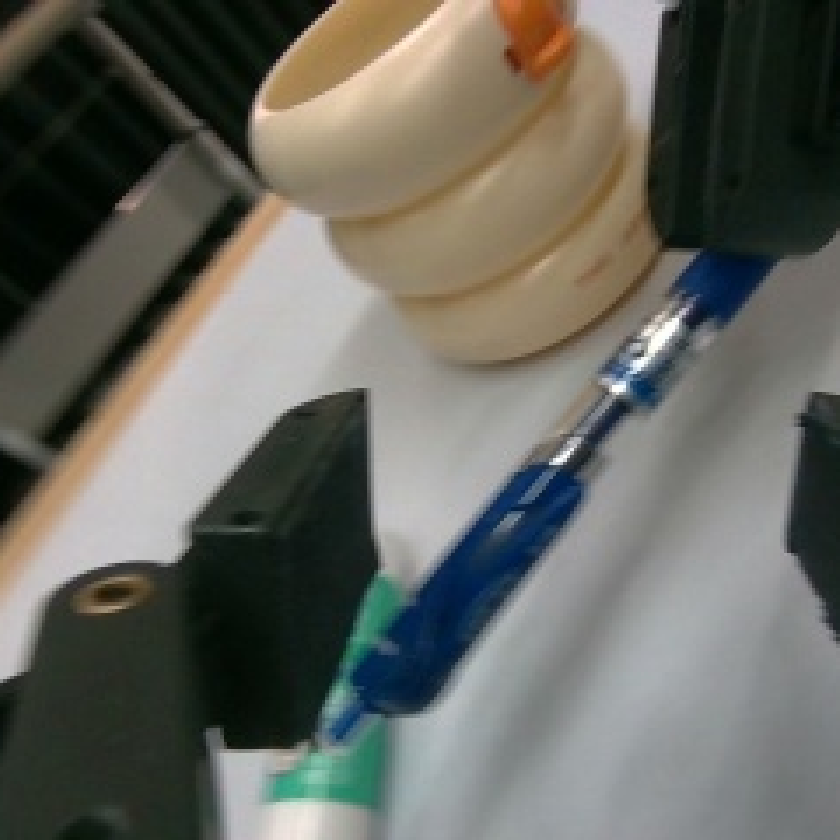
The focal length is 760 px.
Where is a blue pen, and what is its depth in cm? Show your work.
Location: (404, 673)
Edge pixels: (514, 474), (569, 518)
Size in pixels = √((569 - 514)² + (518 - 474)²) = 70 px
Actual size ≈ 1.2 cm
Depth = focal length × actual size / size in pixels = 760 × 1.2 / 70 = 13.0 cm
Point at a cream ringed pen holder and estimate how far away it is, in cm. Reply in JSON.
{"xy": [446, 134], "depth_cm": 18.5}
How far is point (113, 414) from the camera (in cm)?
45.4
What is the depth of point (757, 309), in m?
0.207
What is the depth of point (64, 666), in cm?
6.1
